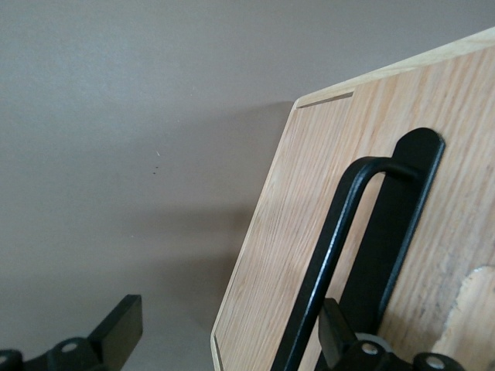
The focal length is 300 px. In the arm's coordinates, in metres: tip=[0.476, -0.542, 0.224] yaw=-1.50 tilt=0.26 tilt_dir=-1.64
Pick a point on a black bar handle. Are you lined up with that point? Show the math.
Black bar handle: pixel (339, 232)
Where the gripper would land: (193, 197)
Gap right in the image: about 0.047 m
Gap up in the image: about 0.037 m (measured parallel to the ground, though from here the point appears below the landing spot)
Image right, in the arm's axes = (cos(yaw), sin(yaw)) = (cos(-1.50), sin(-1.50)) = (0.071, -0.997)
Image up, in the arm's axes = (-sin(yaw), cos(yaw)) = (0.997, 0.071)
Move = gap right * image right + gap up * image up = 0.047 * (0.071, -0.997) + 0.037 * (0.997, 0.071) = (0.040, -0.044) m
Target = tip + move = (0.476, -0.542) + (0.040, -0.044) = (0.516, -0.586) m
Distance to move = sqrt(0.040^2 + (-0.044)^2) = 0.059 m
Lined up (within 0.02 m)? 0.059 >= 0.02, so no
